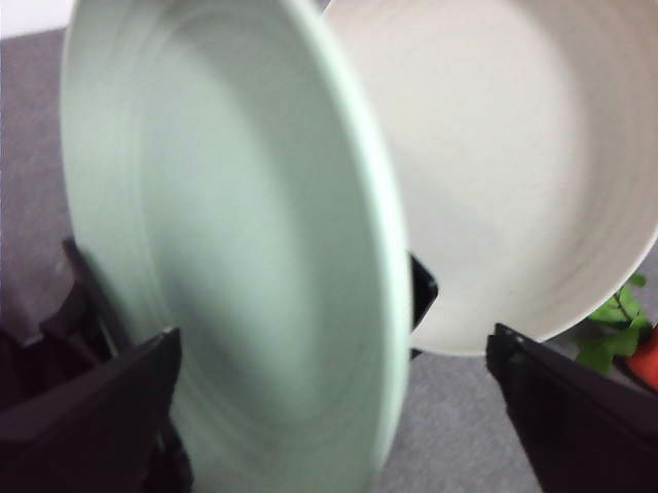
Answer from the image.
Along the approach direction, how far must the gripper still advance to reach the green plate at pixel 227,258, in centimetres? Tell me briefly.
Approximately 3.5 centimetres.
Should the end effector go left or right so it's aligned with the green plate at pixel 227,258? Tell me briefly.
left
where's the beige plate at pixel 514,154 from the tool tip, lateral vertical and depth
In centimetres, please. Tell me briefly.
I'd say 8.1 centimetres right, 3.6 centimetres up and 10.1 centimetres forward.
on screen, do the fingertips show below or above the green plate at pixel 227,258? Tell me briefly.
The fingertips appear below the green plate at pixel 227,258 in the photo.
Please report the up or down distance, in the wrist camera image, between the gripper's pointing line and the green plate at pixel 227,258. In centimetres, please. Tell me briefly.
Estimate: 1.1 centimetres up.
